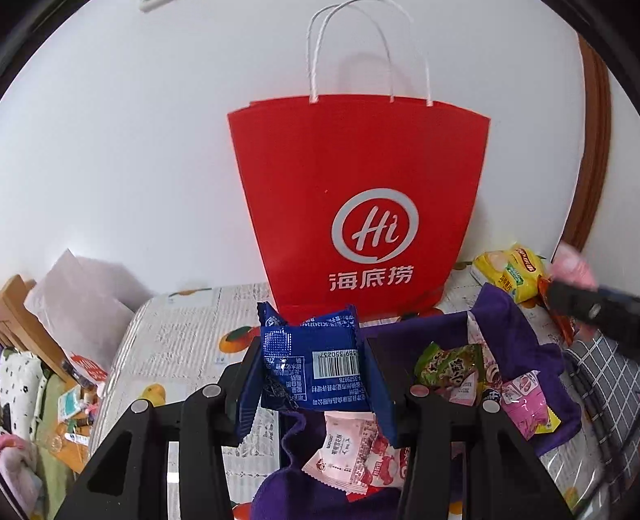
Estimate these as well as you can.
Subtracting the depth of point column 380, row 487 from that of point column 468, row 318 gives 0.127 m.
The real-world distance between point column 468, row 318 and point column 380, row 487 is approximately 0.212 m.
The estimated depth of point column 245, row 409 from the camera is 0.070 m.
The estimated depth of point column 280, row 176 from the camera is 0.190 m.
Measured point to point, point column 245, row 409 and point column 399, row 476 are 0.169 m apart.
With point column 364, row 437 set to zero depth, point column 462, row 170 sits at 0.034 m.
